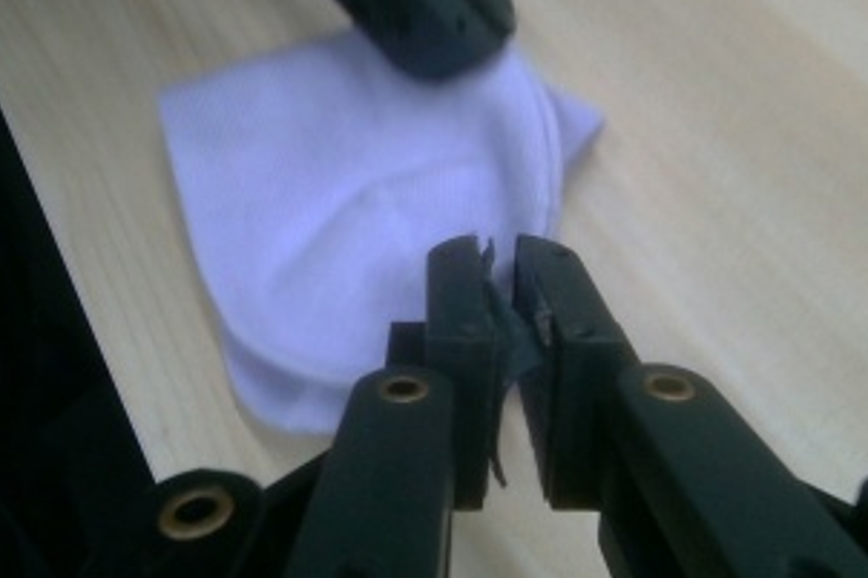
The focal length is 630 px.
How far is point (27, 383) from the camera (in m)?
0.228
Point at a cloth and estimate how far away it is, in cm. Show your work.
Location: (349, 165)
Edges: (202, 270), (561, 165)
Apparent size = sqrt((561 - 202)^2 + (270 - 165)^2) = 374 px
Actual size ≈ 8.0 cm
Distance from the camera = focal length * actual size / apparent size = 630 * 8.0 / 374 = 13.5 cm
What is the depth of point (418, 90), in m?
0.143
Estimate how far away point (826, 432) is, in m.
0.124
